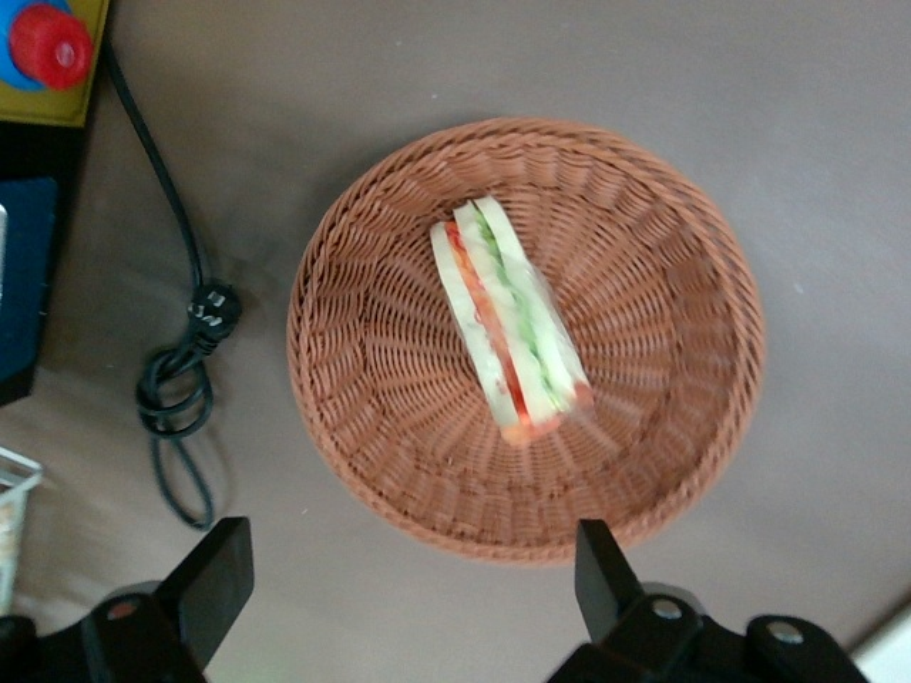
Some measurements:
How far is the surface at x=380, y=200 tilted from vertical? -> approx. 32°
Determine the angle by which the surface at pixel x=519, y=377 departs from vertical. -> approx. 50°
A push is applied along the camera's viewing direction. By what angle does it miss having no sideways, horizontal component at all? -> approx. 20°
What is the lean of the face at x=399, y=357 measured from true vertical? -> approx. 87°
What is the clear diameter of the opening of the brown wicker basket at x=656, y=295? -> approx. 27 cm
